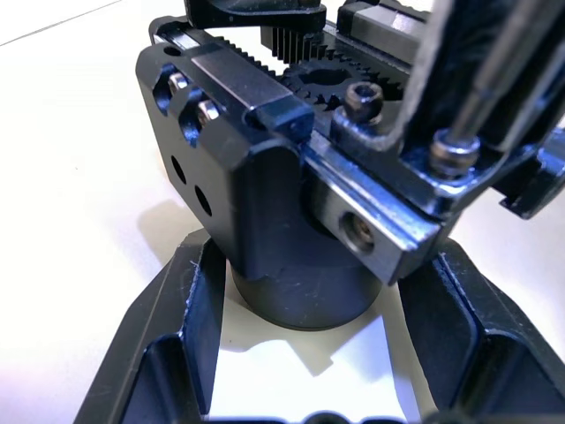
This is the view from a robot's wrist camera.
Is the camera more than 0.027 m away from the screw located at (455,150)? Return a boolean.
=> true
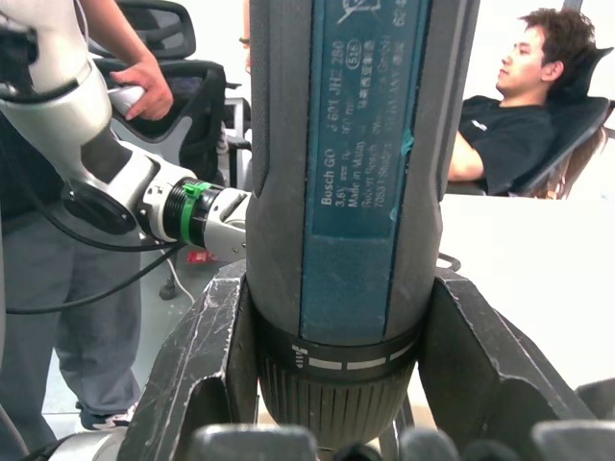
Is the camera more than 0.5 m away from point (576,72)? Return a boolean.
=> true
